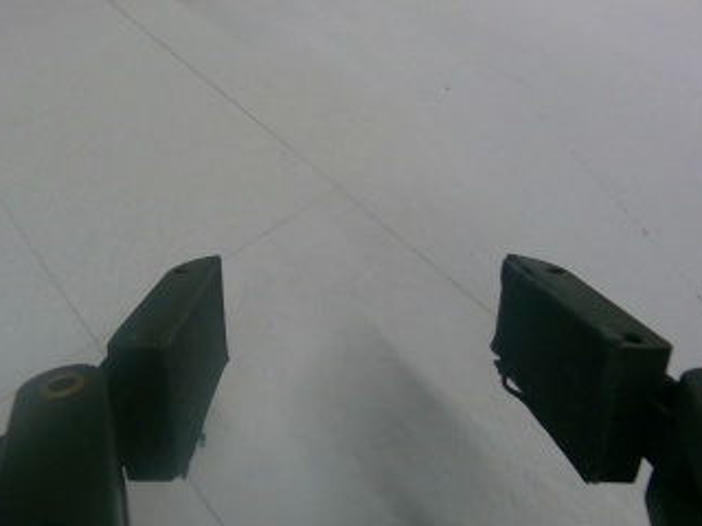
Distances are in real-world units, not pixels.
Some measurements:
The vector from the point at [632, 104] to the point at [479, 472] has a length of 181 millimeters.
The vector from the point at [391, 369] to the point at [264, 163] has a length of 88 millimeters.
The vector from the point at [615, 498] to the point at [301, 239] has a length of 108 millimeters.
